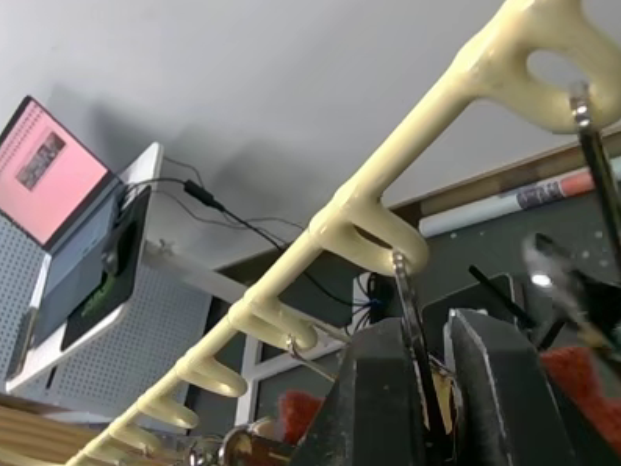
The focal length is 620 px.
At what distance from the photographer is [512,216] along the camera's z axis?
1.273 metres

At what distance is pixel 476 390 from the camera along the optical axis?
7.6 cm

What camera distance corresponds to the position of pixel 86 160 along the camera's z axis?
127.9cm

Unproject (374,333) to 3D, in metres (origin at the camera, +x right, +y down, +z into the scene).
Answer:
(0.009, 0.014, 0.087)

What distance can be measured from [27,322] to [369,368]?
4.926ft

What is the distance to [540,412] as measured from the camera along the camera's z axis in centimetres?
6.7

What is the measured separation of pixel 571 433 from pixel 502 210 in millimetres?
1261

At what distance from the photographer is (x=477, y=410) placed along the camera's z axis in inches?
2.89

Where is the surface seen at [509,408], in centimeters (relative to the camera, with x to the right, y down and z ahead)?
(2.3, 2.0, 6.7)

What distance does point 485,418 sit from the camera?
7.0 cm

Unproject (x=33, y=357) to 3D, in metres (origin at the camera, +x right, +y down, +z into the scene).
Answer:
(-0.561, 0.255, 1.295)

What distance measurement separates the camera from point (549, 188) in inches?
46.64

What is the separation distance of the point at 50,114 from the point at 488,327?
4.300 ft

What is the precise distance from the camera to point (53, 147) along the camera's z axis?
1.291 m

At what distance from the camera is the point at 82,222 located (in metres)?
1.363

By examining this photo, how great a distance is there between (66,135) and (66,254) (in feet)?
0.851

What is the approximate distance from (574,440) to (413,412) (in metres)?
0.018

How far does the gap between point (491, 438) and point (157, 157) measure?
1.177 m
